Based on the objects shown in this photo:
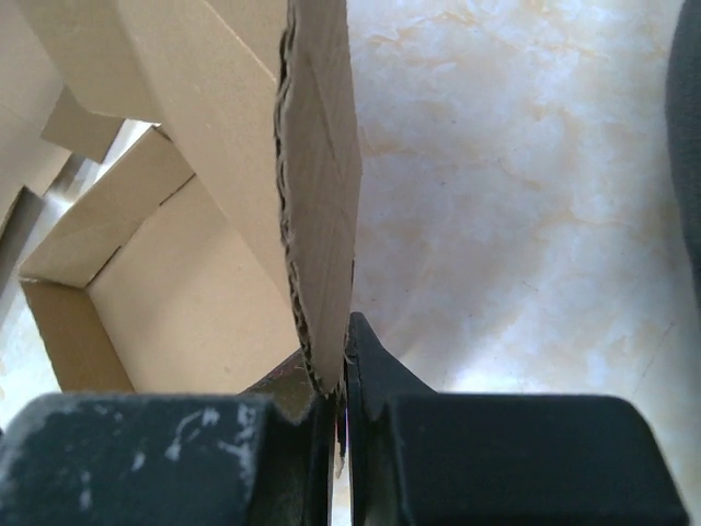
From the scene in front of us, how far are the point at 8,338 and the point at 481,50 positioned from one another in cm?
54.0

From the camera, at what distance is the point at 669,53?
12.07 inches

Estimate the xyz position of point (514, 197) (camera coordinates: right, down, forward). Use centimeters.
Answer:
(12.7, -5.3, 33.2)

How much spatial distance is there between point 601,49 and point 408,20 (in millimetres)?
155

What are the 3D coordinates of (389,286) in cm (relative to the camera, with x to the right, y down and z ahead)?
(3.2, 1.6, 35.1)

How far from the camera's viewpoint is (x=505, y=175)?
1.098 feet

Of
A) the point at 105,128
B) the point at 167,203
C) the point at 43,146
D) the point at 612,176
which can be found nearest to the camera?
the point at 612,176

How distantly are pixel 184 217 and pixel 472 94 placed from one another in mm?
265

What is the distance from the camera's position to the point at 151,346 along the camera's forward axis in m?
0.374

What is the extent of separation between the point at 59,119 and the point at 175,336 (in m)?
0.235

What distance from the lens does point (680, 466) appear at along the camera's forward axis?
291 mm

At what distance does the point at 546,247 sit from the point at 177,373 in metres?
0.314

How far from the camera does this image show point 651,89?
0.313 m

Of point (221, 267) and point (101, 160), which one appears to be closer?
point (221, 267)

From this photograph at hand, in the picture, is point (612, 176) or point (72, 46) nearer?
point (72, 46)

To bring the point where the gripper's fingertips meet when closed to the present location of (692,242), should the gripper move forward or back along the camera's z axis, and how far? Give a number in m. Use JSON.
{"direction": "forward", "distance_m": 0.077}

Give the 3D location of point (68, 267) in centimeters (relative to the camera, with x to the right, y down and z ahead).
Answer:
(-25.9, 0.1, 39.0)

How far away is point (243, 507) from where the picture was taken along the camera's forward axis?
30 millimetres

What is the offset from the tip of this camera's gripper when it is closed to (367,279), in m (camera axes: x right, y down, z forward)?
(0.018, -0.009, 0.207)

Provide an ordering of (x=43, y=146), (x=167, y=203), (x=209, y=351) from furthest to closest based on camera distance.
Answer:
(x=43, y=146), (x=167, y=203), (x=209, y=351)

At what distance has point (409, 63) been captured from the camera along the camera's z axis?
14.22 inches

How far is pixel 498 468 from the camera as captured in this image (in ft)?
0.100

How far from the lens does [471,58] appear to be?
1.142ft

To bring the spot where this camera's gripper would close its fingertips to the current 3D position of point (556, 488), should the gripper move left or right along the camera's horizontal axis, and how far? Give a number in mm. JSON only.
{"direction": "right", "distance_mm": 18}

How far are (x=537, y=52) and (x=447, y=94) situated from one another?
0.075 m

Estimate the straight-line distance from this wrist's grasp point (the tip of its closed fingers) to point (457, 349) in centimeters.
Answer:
20.9
